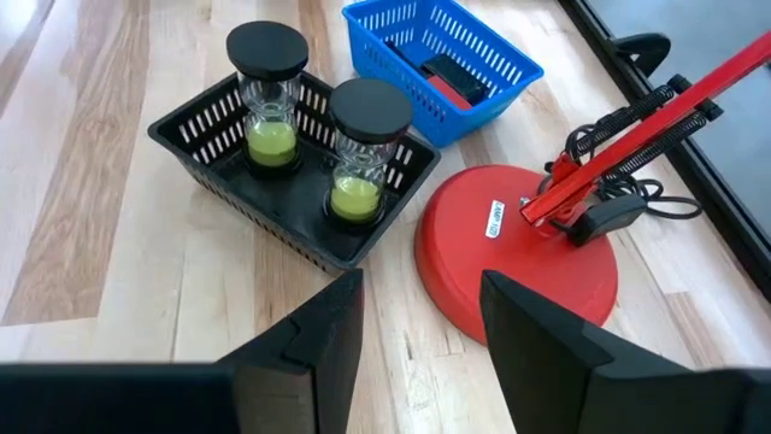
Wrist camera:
Input: The blue basket at [431, 28] is where the green-sand hourglass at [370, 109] needs to go. Does it have to move closer to the camera or farther from the camera?
Output: farther
Input: Could you check if the black tray at [199, 132] is to the left or right of the green-sand hourglass in this image?
Output: left
Input: Which way, left or right, should the black tray at [199, 132] be dragged across the image to reach the blue basket at [431, 28]?
Output: right
Input: Is a 20 in forward movement of the gripper going to overshoot the black tray at [199, 132] with the fingertips?
Output: yes
